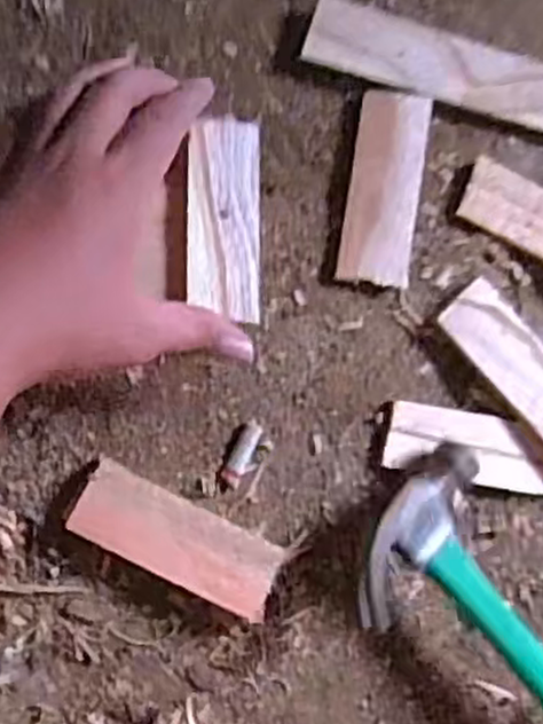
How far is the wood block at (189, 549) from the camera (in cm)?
42.7
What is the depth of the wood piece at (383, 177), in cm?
45.5
